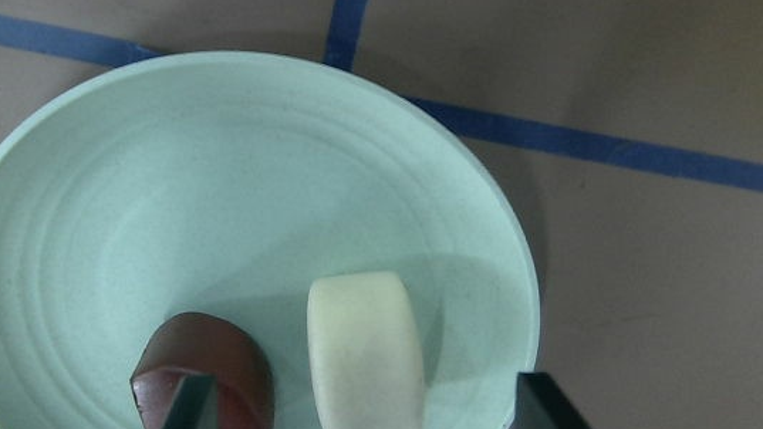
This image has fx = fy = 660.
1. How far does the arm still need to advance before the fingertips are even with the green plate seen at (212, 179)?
2.7 in.
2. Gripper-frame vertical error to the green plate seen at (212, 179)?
1.8 in up.
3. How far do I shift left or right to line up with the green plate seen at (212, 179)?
1.8 in left.
